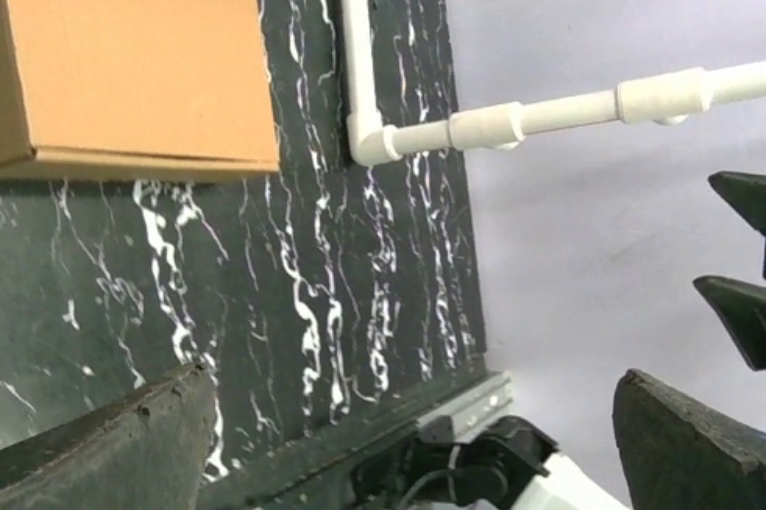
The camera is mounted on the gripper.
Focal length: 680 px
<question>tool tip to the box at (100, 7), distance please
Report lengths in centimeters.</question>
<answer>Estimated at 31.6 cm.</answer>
